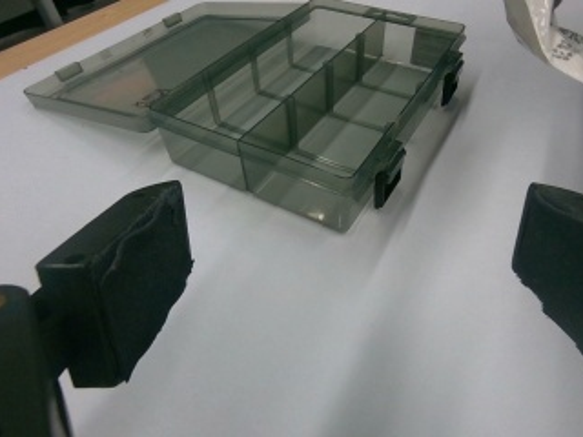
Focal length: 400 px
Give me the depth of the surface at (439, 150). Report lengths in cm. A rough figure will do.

25

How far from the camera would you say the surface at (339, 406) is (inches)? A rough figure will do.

6

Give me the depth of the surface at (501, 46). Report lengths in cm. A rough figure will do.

35

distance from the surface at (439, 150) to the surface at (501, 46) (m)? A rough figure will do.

0.18

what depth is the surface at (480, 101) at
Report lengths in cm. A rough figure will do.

29

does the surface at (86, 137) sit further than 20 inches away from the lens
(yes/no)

no

